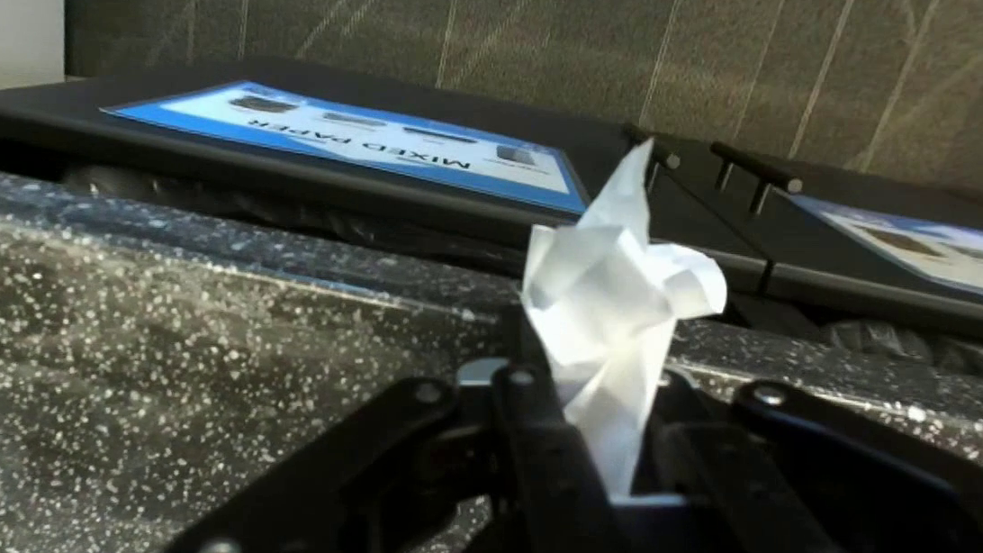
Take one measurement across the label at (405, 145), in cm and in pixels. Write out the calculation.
True size ≈ 28.4 cm
Endpoints: (173, 97), (574, 181)
Size in the image = √((574 − 173)² + (181 − 97)²) = 410 px
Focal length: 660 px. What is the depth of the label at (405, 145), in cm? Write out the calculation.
Distance from the camera = focal length × true size ÷ size in the image = 660 × 28.4 ÷ 410 = 45.7 cm
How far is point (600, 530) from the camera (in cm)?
8.0
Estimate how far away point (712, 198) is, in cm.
48.8
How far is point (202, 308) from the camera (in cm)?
19.0
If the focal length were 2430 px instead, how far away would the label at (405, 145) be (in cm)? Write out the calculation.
Distance from the camera = focal length × true size ÷ size in the image = 2430 × 28.4 ÷ 410 = 168.3 cm
